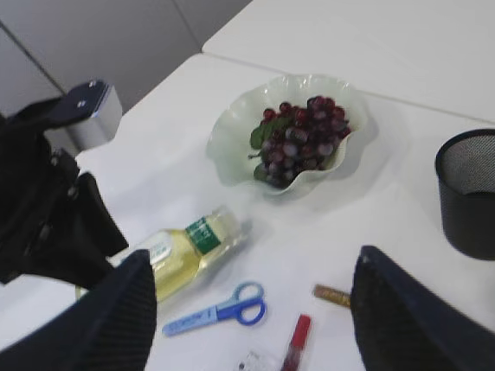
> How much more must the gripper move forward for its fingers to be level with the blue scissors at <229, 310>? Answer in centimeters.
26.8 centimeters.
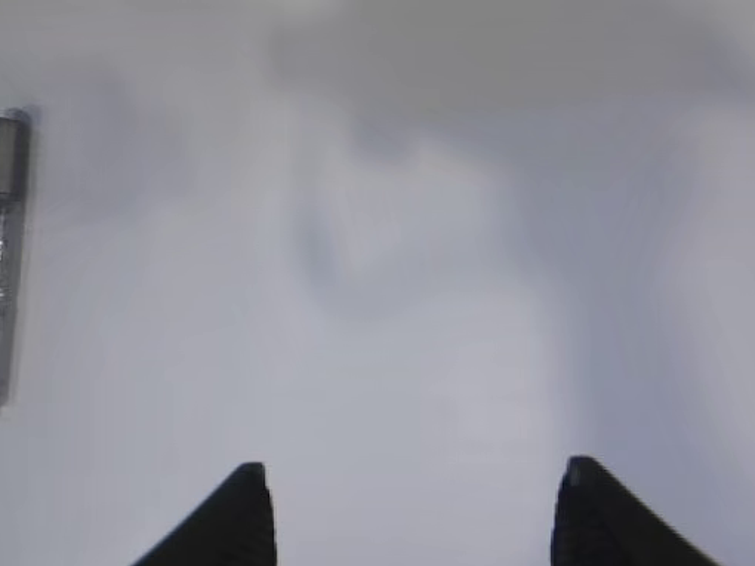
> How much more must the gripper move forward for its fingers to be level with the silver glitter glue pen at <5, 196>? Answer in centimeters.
20.5 centimeters.
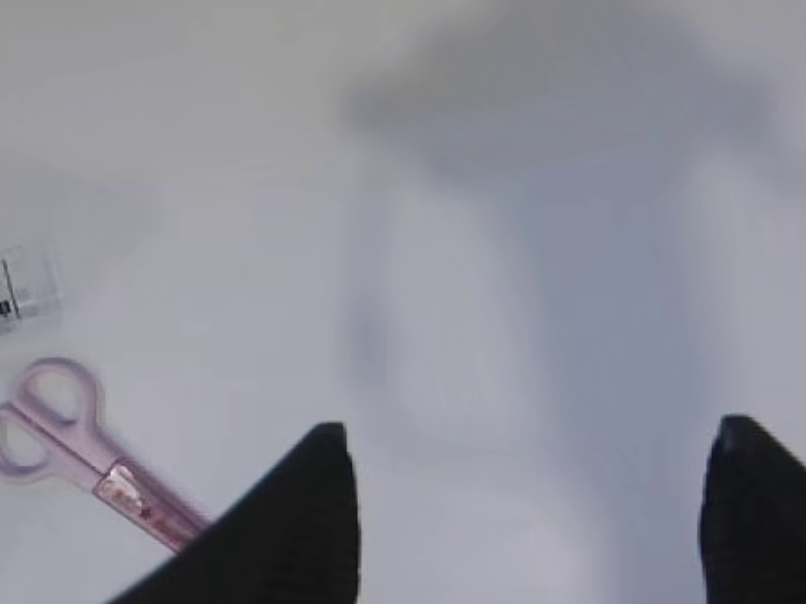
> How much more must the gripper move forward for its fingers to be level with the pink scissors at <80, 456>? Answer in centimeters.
20.9 centimeters.
